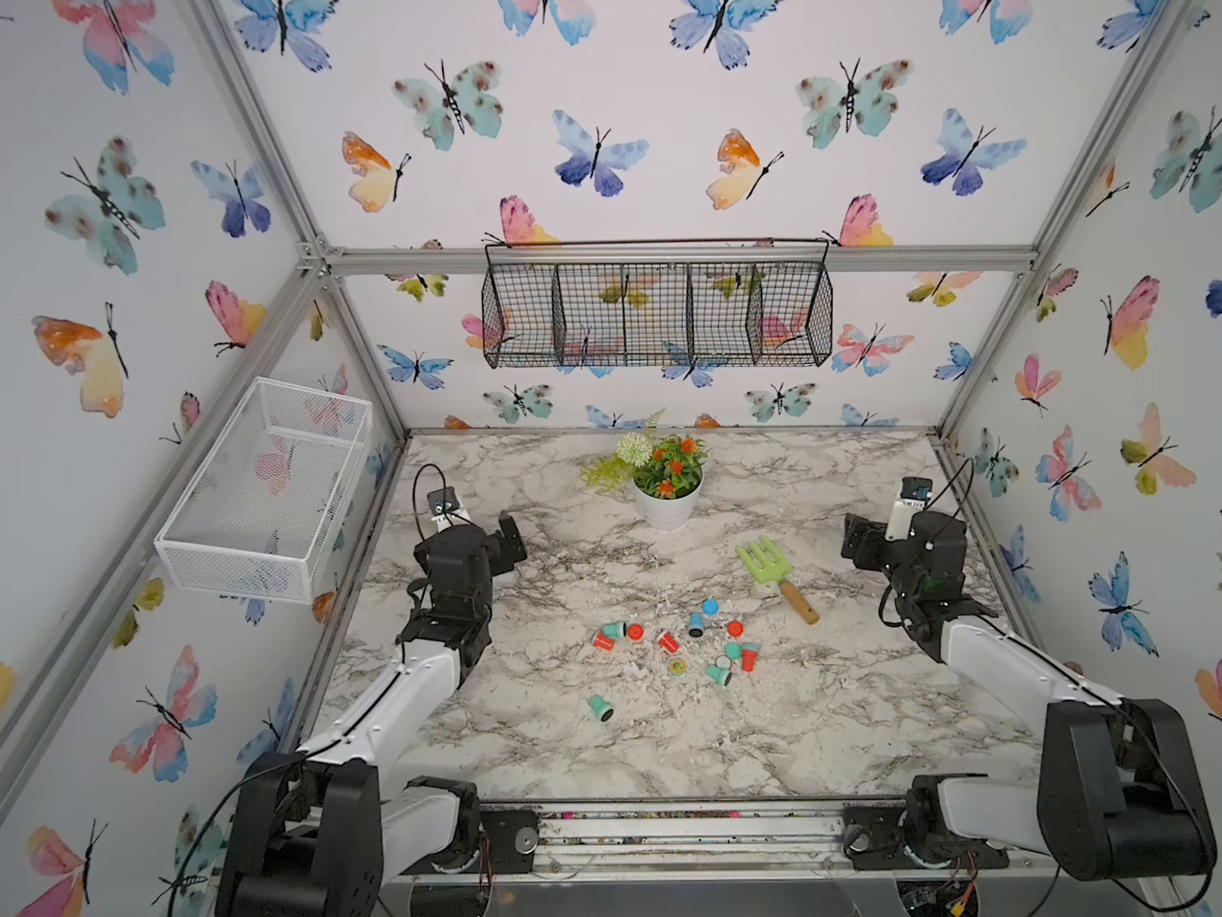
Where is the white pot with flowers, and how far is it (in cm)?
(664, 472), 97.2 cm
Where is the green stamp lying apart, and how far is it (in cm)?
(601, 709), 84.8 cm
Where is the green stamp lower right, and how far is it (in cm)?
(722, 677), 87.6 cm
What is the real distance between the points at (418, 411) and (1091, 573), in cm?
125.4
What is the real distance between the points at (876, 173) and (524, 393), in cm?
74.1
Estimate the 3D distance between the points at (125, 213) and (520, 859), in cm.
89.3
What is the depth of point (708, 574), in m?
1.019
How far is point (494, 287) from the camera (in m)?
0.969
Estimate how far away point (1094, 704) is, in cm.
46.0
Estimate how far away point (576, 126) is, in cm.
82.5
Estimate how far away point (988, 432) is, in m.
1.138
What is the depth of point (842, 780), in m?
0.804
